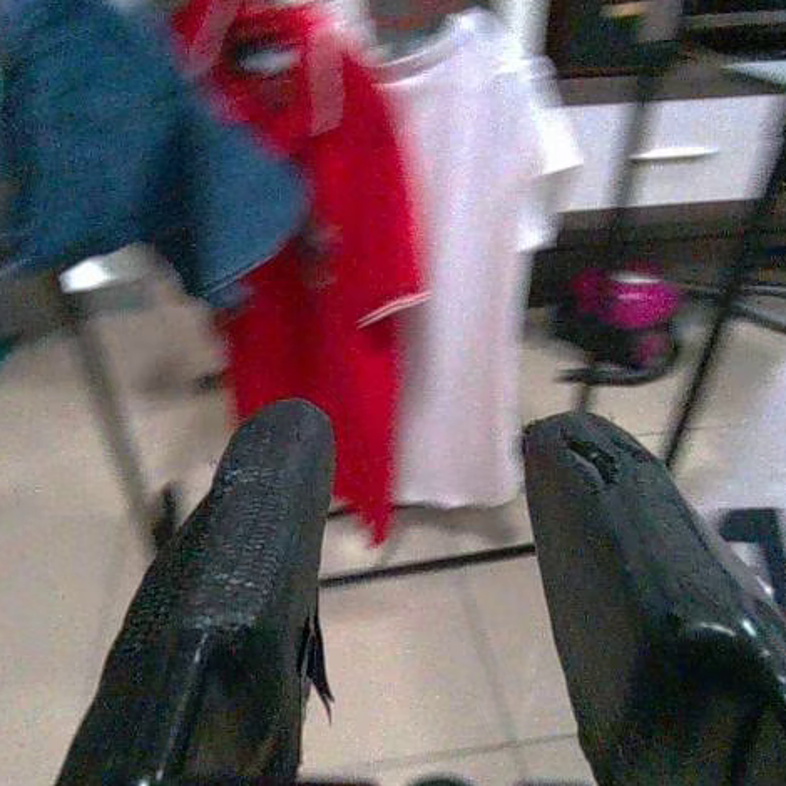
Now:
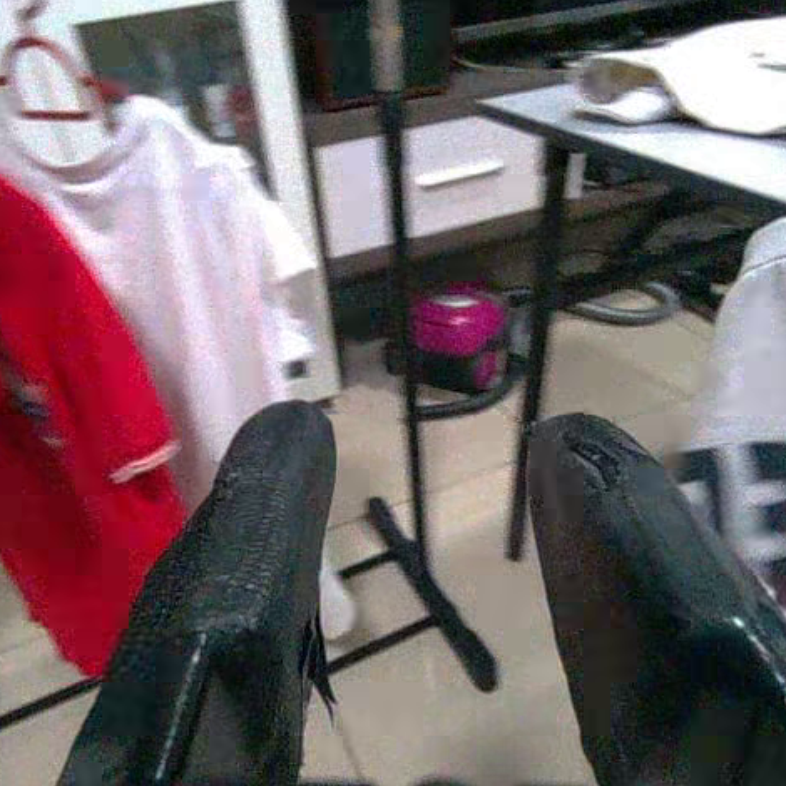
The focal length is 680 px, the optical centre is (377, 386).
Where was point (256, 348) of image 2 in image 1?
[502, 234]
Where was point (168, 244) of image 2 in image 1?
[461, 134]
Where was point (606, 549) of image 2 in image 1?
on the gripper
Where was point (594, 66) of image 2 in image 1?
out of view
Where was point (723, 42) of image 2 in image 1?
out of view
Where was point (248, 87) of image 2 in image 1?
hidden
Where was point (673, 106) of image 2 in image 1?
out of view
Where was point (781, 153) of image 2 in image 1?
out of view
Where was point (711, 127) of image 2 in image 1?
out of view
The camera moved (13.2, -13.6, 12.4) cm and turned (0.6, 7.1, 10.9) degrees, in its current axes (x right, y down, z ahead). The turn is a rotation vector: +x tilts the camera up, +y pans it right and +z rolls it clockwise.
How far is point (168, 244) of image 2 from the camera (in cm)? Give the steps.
Same point in image 1: (461, 134)
Lens distortion: small
Without the rotation = (461, 134) rotated by (-0.6, -7.1, -10.9) degrees = (329, 140)
Disparity in x = 329 - 168 = 161 px
Pixels from centre = 329 - 377 = -48 px
Depth = (focal length * move right - pixels from centre * move ahead) / disparity = (680 * 13.2 - (-48) * 12.4) / 161 = (8976 - (-595.2)) / 161 = 9571.2 / 161 = 59.4 cm
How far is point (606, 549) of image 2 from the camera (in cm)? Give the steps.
Same point in image 1: it moves with the camera, so can't triangulate
Estimated depth: about 7.0 cm
